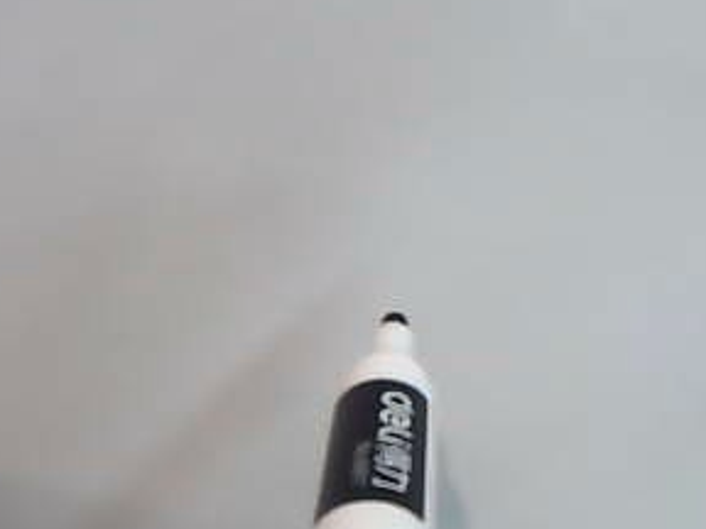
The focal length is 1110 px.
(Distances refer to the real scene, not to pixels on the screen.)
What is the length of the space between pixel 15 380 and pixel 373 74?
16.0 cm

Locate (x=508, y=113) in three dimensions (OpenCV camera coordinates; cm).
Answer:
(4.4, -4.3, 31.9)

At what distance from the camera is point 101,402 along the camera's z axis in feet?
1.215

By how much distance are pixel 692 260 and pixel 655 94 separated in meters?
0.047

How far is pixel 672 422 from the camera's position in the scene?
0.305 meters

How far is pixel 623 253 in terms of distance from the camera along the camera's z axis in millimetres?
309

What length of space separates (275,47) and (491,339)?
0.108 m

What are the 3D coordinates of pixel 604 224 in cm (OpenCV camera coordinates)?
(7.1, -1.2, 31.1)

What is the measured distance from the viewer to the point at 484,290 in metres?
0.322

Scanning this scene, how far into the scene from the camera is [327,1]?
0.337 m

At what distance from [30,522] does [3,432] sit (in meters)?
0.032

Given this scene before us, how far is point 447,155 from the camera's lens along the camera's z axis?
325 millimetres

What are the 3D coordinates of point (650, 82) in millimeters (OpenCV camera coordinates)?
(82, -50, 307)

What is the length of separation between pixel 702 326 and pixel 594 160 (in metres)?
0.055

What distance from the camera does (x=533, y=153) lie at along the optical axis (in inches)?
12.48

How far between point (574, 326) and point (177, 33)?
151 mm

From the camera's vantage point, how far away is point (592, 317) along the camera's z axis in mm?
312

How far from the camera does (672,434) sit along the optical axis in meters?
0.305
